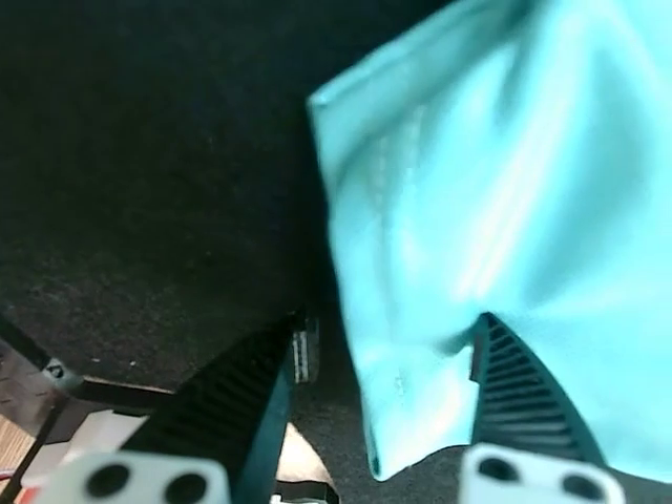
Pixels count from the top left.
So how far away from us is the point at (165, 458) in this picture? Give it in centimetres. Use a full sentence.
Relative to the camera, the point at (165, 458) sits at a depth of 7.9cm.

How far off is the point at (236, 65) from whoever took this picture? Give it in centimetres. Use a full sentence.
The range from the camera to the point at (236, 65) is 8.3cm.

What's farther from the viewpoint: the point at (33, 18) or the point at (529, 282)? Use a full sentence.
In terms of distance to the camera, between the point at (33, 18) and the point at (529, 282) the larger belongs to the point at (529, 282).

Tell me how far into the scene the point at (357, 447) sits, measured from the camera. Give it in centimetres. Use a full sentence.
From where the picture was taken, the point at (357, 447) is about 15.7cm away.

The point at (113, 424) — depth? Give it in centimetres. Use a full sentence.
The distance from the camera to the point at (113, 424) is 15.2cm.

